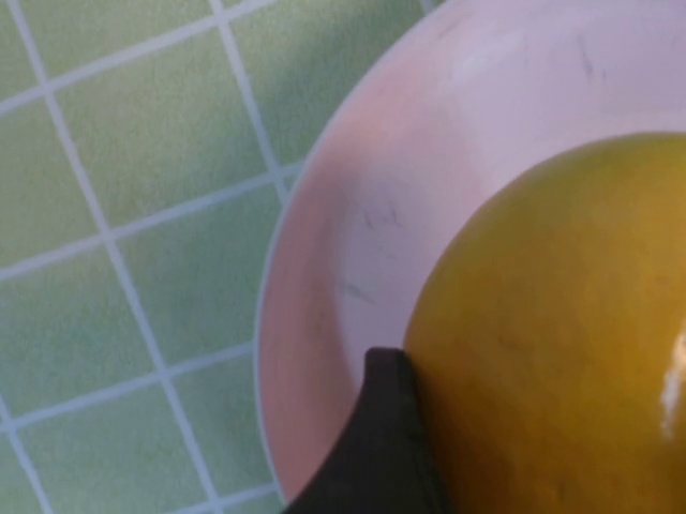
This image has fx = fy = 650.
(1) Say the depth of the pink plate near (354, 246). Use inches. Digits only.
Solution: 6.5
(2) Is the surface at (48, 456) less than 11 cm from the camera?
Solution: No.
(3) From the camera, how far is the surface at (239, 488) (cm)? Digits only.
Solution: 18.3
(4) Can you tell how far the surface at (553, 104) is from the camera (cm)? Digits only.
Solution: 15.5
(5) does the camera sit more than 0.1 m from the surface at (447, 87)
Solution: Yes.
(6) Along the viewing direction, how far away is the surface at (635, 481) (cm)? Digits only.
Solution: 8.3
